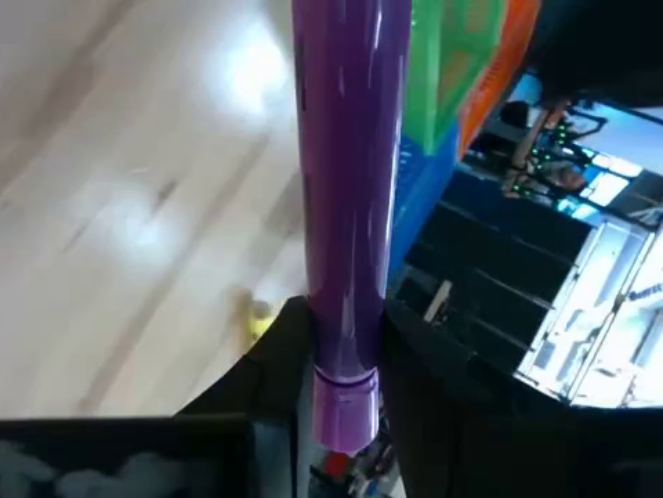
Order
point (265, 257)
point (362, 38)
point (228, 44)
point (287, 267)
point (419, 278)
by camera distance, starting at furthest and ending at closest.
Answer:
1. point (419, 278)
2. point (287, 267)
3. point (265, 257)
4. point (228, 44)
5. point (362, 38)

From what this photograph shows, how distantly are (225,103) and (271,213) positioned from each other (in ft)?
0.335

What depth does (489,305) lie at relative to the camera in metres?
4.550

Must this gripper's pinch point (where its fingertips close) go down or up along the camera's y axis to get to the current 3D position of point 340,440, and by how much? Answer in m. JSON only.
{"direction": "down", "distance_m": 0.027}

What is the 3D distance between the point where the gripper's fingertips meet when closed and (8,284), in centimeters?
12.0

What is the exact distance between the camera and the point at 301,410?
0.219 ft

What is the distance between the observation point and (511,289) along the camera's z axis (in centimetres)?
447.8

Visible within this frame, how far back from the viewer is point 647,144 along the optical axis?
367.6 centimetres

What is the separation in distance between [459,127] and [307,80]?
35.2 centimetres

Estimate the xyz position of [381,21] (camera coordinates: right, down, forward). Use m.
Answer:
(0.007, -0.031, 0.060)

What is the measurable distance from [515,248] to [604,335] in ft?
3.722

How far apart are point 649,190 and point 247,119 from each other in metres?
4.349

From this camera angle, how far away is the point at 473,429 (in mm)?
59

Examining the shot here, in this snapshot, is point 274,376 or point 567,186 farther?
point 567,186

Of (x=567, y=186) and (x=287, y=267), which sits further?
(x=567, y=186)

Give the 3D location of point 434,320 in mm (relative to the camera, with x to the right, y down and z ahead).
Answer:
(646, 448, 2883)

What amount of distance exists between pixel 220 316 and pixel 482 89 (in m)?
0.360

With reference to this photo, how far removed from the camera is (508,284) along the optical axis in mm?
4496

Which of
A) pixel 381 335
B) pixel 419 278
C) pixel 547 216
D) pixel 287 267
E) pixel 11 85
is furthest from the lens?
pixel 547 216

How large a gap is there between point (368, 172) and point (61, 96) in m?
0.111

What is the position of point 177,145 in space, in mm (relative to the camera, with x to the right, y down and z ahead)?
(-65, -43, 186)

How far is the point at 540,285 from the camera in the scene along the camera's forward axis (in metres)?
4.417

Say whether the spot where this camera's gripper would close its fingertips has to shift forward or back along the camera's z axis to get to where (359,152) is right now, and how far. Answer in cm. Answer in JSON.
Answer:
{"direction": "back", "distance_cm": 4.0}

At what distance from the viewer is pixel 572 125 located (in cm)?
347.9

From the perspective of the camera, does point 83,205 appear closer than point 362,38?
No

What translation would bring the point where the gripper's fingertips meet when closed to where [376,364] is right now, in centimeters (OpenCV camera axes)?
(0.4, 0.7, -1.4)

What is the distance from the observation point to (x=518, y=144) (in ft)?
10.334
